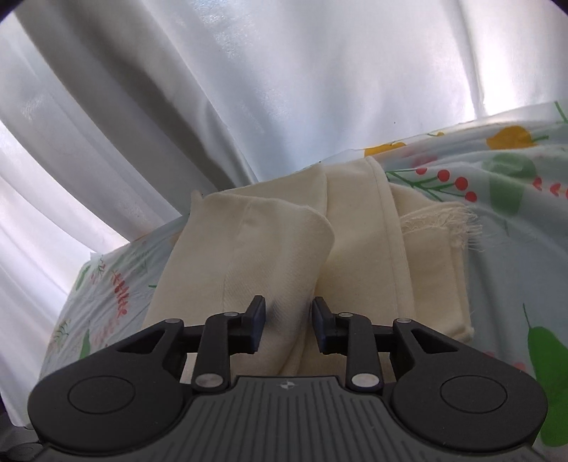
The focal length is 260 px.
### i need the depth for the floral sheet at x=514, y=213
14.5 cm

